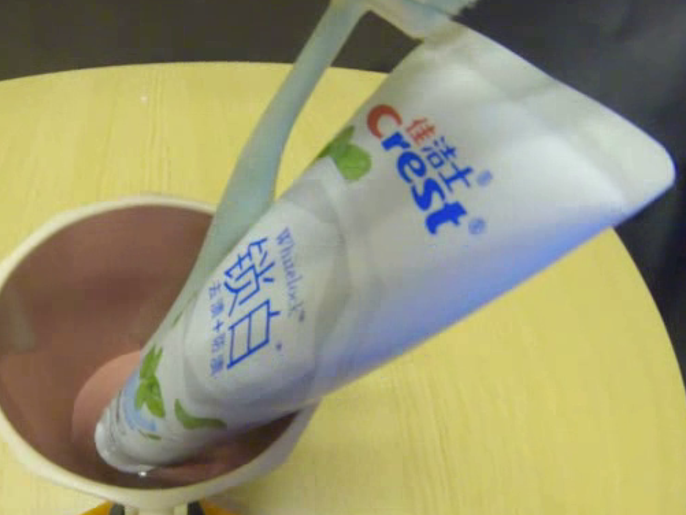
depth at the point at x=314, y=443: 17.4 cm.
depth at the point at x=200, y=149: 27.7 cm.
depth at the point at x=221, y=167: 26.9 cm.
